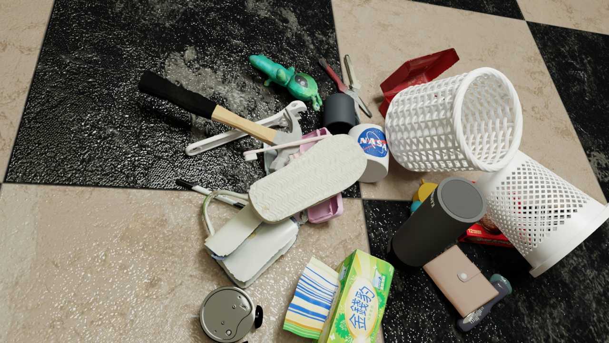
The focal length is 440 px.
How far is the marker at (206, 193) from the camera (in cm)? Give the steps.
Edge pixels: (175, 180), (244, 207)
Real size across the view ≈ 14.0 cm
Apparent size = √((244 − 175)² + (207 − 180)²) = 74 px
Depth = focal length × real size / apparent size = 440 × 14.0 / 74 = 83.2 cm
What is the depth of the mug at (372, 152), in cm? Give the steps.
Edge pixels: (364, 123), (377, 182)
Real size across the view ≈ 12.6 cm
Apparent size = √((377 − 364)² + (182 − 123)²) = 60 px
Depth = focal length × real size / apparent size = 440 × 12.6 / 60 = 92.4 cm
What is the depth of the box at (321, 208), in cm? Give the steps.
Edge pixels: (304, 134), (339, 216)
Real size across the view ≈ 18.1 cm
Apparent size = √((339 − 304)² + (216 − 134)²) = 89 px
Depth = focal length × real size / apparent size = 440 × 18.1 / 89 = 89.5 cm
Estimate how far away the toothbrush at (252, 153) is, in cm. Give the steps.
Edge pixels: (244, 157), (329, 133)
Real size across the view ≈ 16.9 cm
Apparent size = √((329 − 244)² + (157 − 133)²) = 88 px
Depth = focal length × real size / apparent size = 440 × 16.9 / 88 = 84.5 cm
